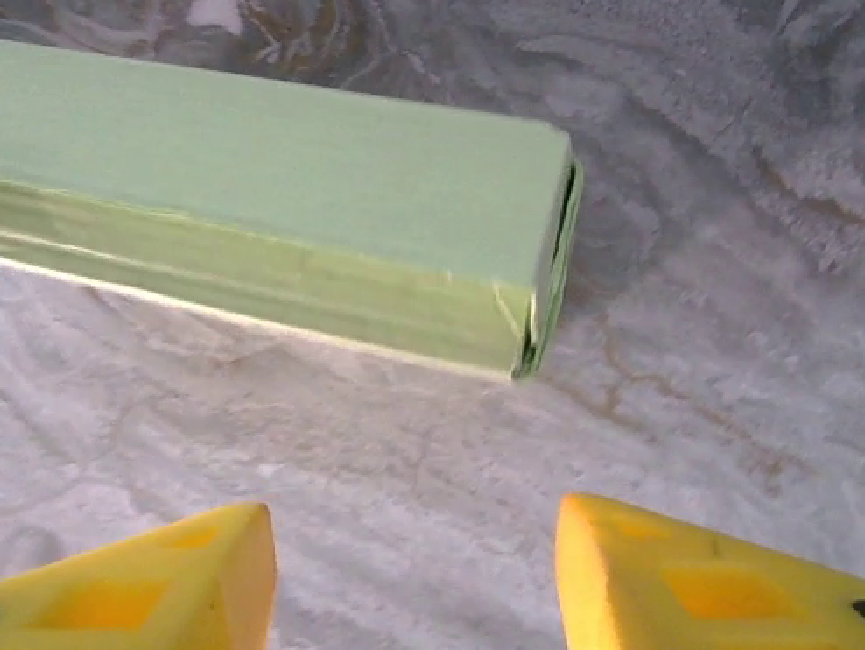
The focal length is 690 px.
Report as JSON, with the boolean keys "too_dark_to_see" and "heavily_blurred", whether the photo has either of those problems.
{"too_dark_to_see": false, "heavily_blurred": false}

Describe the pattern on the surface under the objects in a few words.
Grey marble-like swirls with brownish veins

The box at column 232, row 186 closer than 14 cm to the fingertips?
Yes

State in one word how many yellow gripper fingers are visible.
Two

